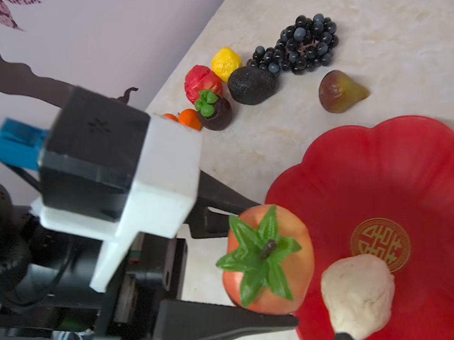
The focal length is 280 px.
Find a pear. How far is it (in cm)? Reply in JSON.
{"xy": [360, 291], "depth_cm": 24.5}
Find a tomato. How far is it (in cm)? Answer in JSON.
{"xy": [294, 252], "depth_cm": 14.0}
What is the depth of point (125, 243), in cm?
10.8
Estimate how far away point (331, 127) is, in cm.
40.6
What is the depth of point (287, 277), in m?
0.142
